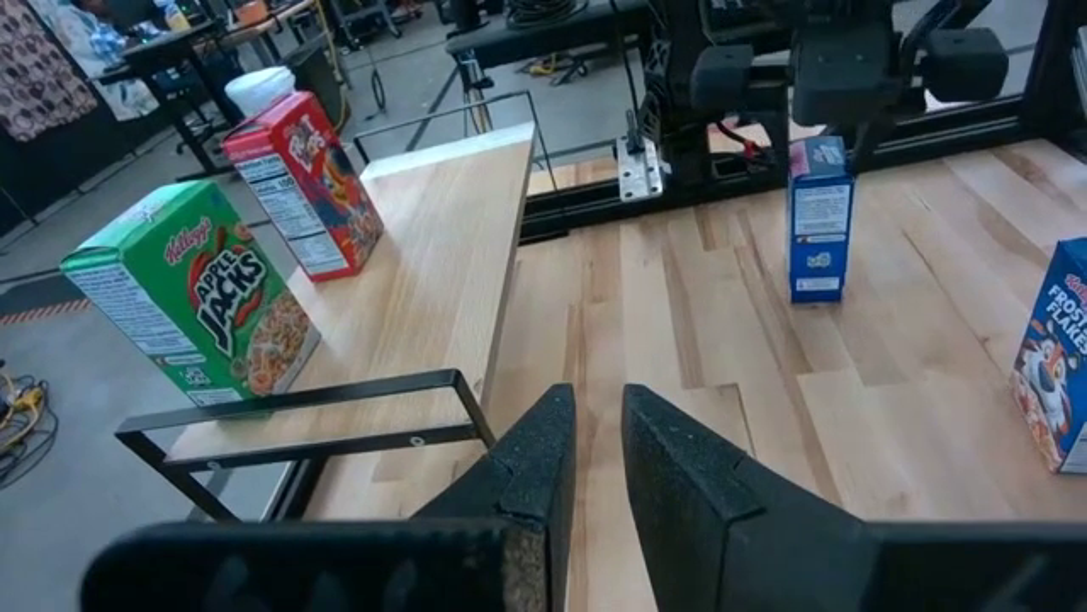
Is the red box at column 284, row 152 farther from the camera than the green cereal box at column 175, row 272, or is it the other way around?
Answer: The red box.
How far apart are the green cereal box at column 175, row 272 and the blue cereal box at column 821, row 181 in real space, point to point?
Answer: 41.9 centimeters.
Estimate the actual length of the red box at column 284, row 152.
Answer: 12.5 centimeters.
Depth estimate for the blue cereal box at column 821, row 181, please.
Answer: 40.6 centimeters.
